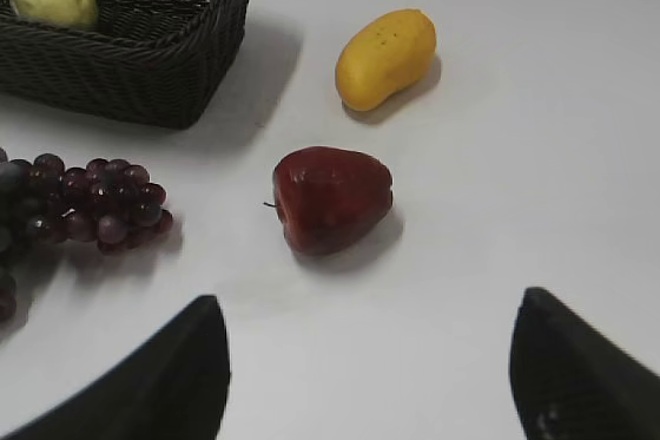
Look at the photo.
What's the grasp width for the oblong fruit located at (385, 57)?
(A) 52.9cm
(B) 26.4cm
(C) 13.2cm
(D) 6.6cm
D
I need the width of the apple located at (331, 199).
(A) 4.9cm
(B) 23.6cm
(C) 14.0cm
(D) 8.3cm
D
Please, the length of the oblong fruit located at (385, 57)?
(A) 10.5cm
(B) 16.4cm
A
